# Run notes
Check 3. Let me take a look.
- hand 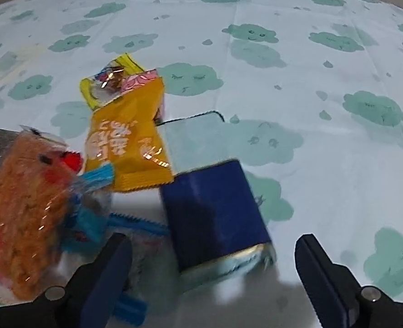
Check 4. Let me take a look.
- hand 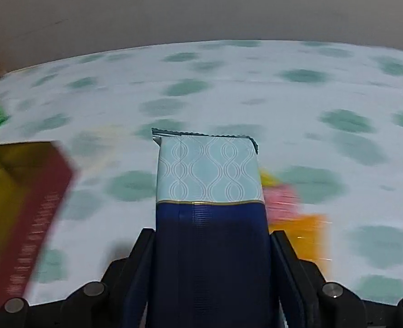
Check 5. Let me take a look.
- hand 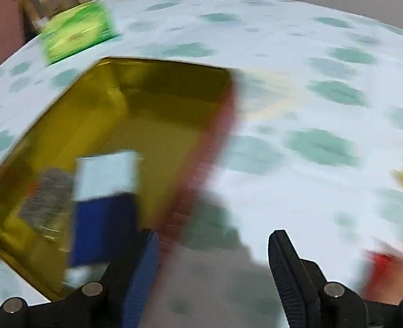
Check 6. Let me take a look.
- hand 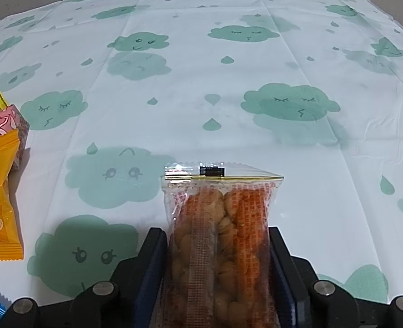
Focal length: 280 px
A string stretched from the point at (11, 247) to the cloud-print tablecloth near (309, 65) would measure 262mm.
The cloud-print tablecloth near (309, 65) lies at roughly 227mm from the camera.
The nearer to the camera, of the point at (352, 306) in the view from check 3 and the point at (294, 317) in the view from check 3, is the point at (352, 306) in the view from check 3.
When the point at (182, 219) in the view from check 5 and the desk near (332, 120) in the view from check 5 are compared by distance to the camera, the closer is the point at (182, 219) in the view from check 5.
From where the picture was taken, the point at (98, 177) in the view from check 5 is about 233mm away.
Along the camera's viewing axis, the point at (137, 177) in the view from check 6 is 155mm out.
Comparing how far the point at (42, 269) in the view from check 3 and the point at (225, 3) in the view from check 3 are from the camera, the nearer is the point at (42, 269) in the view from check 3.
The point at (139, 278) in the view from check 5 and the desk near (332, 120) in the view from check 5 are 249mm apart.
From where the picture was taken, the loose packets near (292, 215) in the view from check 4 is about 216mm away.
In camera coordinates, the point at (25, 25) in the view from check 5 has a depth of 1824mm.
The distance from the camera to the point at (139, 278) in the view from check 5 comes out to 86mm.
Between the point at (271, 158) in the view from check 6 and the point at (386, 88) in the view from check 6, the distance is 150mm.
